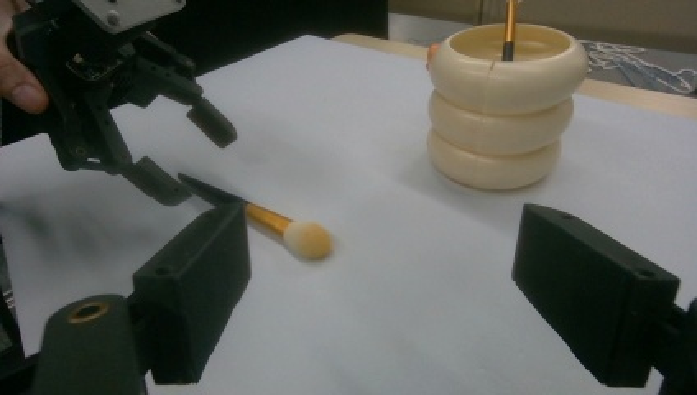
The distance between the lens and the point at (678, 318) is 2.6 inches.
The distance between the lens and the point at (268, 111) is 16.7 inches.
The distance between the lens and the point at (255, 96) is 18.1 inches.
